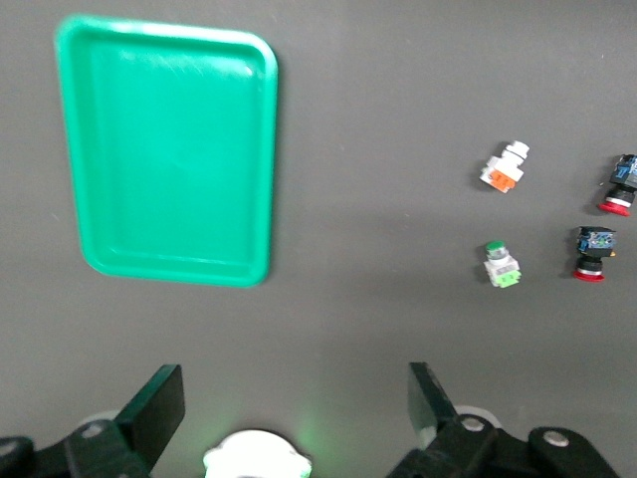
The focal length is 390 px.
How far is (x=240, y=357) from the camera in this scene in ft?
2.090

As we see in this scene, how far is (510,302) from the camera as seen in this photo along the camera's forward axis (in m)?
0.595

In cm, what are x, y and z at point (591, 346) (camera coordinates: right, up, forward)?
(43.6, -16.6, 61.7)

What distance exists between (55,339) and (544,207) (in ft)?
2.598

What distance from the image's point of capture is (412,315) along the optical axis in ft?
1.986

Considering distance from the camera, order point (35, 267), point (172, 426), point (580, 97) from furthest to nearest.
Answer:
point (35, 267) → point (580, 97) → point (172, 426)

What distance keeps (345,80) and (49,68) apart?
385 mm

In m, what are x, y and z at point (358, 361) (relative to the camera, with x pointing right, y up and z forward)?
(0.061, -0.196, 0.635)

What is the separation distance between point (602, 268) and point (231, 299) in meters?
0.565

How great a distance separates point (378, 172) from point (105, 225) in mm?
401

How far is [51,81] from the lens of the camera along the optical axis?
50.1 cm

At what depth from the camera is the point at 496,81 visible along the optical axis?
49.1 cm

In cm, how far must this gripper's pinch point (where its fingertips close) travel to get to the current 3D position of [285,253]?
41.5

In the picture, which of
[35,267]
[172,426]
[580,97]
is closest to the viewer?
[172,426]

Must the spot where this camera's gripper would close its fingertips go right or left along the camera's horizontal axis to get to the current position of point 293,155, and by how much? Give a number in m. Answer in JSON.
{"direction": "left", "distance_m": 0.028}

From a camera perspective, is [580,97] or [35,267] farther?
[35,267]

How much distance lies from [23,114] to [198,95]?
0.794 feet

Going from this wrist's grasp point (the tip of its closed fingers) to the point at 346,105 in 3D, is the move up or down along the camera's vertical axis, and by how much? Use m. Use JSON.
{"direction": "up", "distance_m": 0.243}

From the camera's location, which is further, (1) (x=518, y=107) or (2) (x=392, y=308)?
(2) (x=392, y=308)

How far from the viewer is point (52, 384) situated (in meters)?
0.664

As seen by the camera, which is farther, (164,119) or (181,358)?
(181,358)

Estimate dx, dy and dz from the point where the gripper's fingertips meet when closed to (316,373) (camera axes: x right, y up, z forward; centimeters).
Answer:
(0.1, -15.6, 48.1)

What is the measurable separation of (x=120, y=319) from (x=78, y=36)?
0.405 meters

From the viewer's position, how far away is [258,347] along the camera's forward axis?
63.0cm

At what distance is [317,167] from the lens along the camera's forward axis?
0.531 meters

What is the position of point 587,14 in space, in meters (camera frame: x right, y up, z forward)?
(0.322, 0.277, 0.465)

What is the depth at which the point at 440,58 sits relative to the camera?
48.3 centimetres
